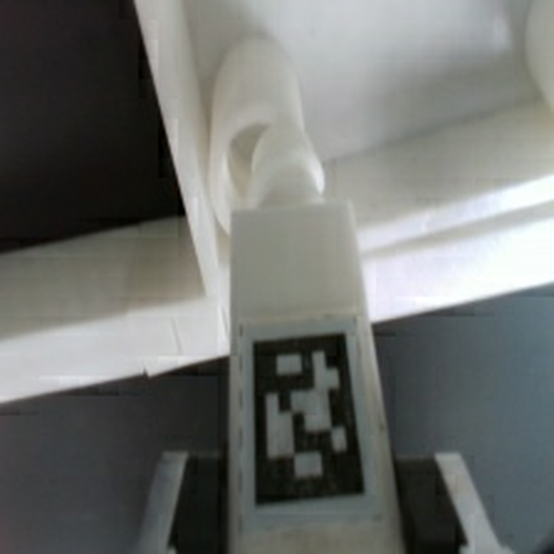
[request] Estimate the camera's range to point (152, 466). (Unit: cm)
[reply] 24.6 cm
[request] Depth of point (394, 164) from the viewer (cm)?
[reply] 15.0 cm
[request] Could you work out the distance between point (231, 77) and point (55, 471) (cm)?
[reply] 19.7 cm
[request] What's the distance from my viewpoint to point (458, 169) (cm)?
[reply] 14.4 cm
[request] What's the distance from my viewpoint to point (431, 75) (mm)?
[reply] 146 mm
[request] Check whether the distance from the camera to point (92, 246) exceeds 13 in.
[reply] No
